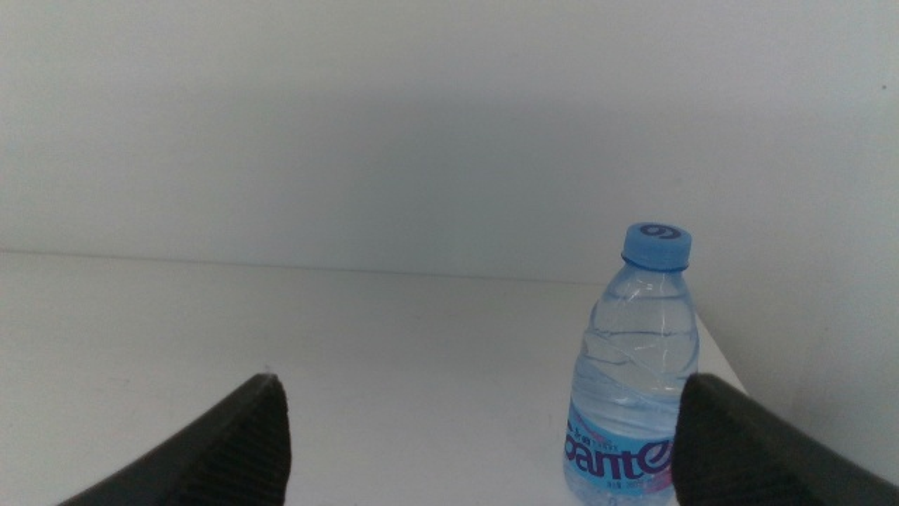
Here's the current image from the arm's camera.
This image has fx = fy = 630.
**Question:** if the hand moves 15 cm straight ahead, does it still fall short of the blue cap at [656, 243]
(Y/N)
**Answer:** Y.

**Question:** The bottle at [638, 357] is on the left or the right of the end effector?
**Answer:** Pretty sure it's right.

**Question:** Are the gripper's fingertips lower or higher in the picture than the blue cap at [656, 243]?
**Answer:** The gripper's fingertips are lower in the picture.

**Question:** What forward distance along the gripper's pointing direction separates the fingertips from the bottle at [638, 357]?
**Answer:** Roughly 185 mm.

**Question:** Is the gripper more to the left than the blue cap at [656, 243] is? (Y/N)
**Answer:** Y.

